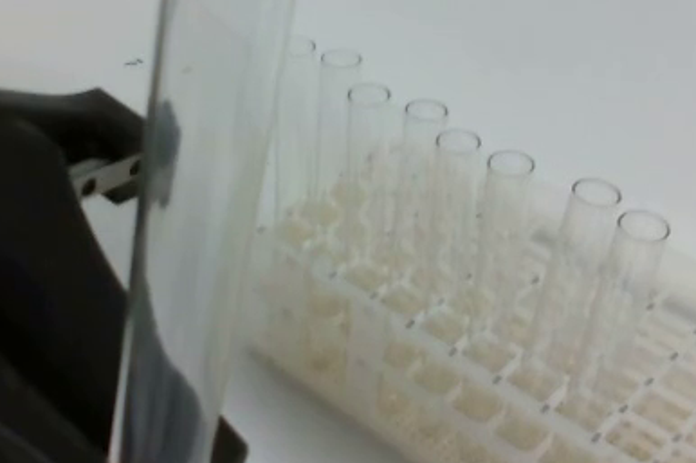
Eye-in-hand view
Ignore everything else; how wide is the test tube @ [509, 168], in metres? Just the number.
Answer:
0.016
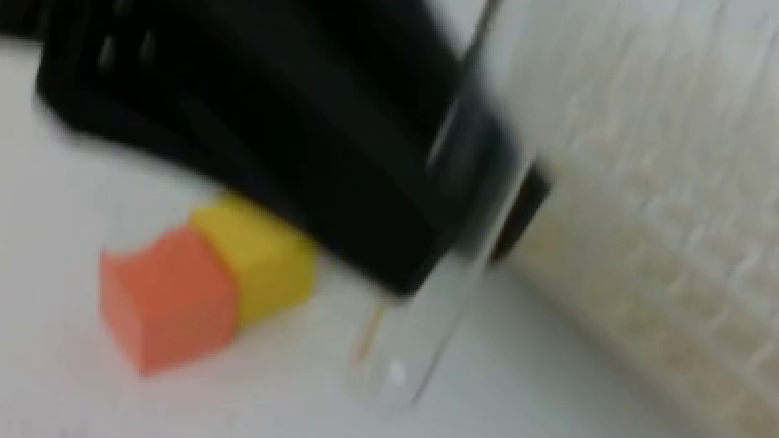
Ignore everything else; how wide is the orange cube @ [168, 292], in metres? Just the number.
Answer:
0.046
